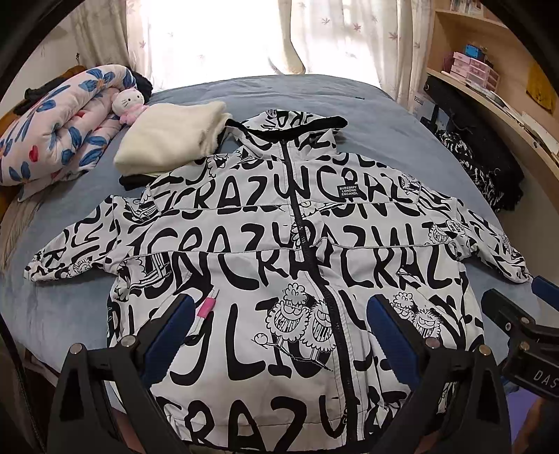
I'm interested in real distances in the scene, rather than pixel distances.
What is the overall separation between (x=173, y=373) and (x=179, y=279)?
0.149 m

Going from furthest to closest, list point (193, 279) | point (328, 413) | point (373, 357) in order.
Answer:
point (193, 279) > point (373, 357) > point (328, 413)

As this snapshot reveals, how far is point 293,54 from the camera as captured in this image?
36.04 inches

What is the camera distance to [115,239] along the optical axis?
344 millimetres

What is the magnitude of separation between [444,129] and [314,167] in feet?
3.301

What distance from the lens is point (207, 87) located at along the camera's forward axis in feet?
3.082

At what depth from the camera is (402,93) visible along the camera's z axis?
1005mm

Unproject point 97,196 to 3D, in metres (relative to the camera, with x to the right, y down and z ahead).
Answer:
(-0.525, -0.118, 0.452)

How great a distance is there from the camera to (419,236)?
339mm

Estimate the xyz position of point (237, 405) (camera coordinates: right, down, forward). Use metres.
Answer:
(-0.046, 0.185, 0.180)

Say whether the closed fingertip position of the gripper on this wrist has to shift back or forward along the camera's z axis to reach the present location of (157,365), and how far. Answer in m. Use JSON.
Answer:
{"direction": "back", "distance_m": 0.068}

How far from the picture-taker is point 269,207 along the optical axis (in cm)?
40.0

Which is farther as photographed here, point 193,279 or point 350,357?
point 193,279

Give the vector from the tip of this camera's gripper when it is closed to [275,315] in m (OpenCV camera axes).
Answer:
(-0.005, 0.066, 0.132)

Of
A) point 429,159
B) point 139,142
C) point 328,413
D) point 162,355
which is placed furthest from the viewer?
point 429,159

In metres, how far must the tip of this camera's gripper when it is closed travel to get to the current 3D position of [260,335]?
0.149

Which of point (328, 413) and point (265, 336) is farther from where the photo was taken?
point (265, 336)

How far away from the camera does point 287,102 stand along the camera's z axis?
2.338 ft

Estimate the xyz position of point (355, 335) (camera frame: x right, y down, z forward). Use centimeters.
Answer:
(9.1, 11.8, 22.7)

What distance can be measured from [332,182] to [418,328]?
0.326 meters

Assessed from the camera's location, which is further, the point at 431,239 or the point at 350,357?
the point at 431,239

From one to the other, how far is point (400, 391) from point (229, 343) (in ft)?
0.697

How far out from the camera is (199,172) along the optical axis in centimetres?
45.1

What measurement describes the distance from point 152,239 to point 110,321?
16.6 centimetres

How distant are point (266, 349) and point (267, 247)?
6.39 inches

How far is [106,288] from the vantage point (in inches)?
11.27

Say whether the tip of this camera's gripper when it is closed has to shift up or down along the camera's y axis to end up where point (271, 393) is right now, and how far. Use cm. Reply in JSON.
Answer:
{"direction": "down", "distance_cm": 13.6}
